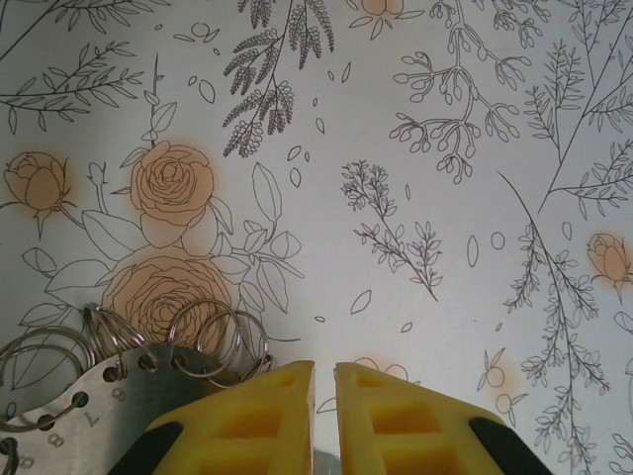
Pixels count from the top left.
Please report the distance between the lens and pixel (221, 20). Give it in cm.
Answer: Estimated at 13.7cm.
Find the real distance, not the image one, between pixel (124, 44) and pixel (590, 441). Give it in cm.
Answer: They're about 21.1cm apart.
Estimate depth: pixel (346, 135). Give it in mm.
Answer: Around 138mm.
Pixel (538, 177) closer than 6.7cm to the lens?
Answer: no
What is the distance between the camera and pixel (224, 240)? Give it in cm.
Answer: I'd estimate 12.4cm.
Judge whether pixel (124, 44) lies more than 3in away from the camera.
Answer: yes
